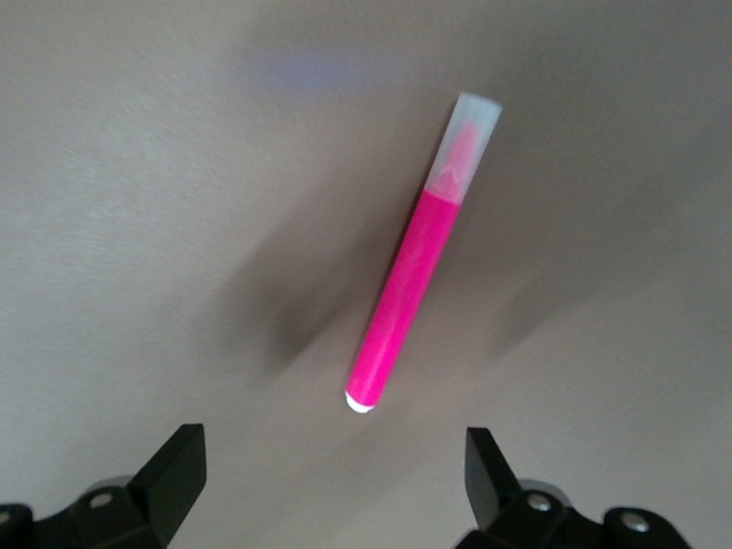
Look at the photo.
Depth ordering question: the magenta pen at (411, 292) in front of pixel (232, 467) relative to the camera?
Yes.
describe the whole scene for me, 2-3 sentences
A single hot pink marker with a clear frosted cap and a white end lies diagonally on a plain grey-beige surface, cap end toward the top. Two black gripper fingers with visible screws reach in from the bottom left and bottom right, and neither is touching the marker. Soft shadows fall across the surface, and there's a faint bluish patch of light near the top.
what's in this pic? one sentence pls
A bright pink marker with a translucent cap lies on a plain greyish surface, with two black gripper fingers at the bottom edge.
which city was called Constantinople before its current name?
Istanbul was formerly called Constantinople.
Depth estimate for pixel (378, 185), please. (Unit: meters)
0.163 m.
